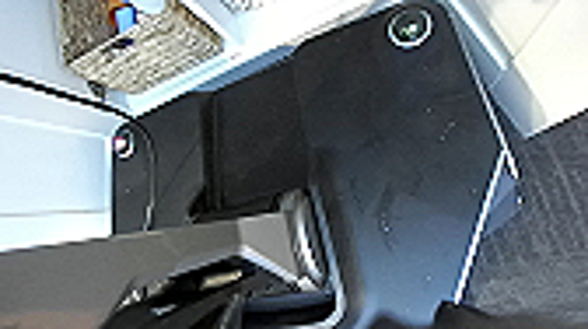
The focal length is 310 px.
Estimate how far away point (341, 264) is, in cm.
39.4
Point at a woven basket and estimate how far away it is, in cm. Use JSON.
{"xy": [131, 61], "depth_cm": 70.1}
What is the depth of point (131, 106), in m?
0.87
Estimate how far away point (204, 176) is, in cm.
51.7
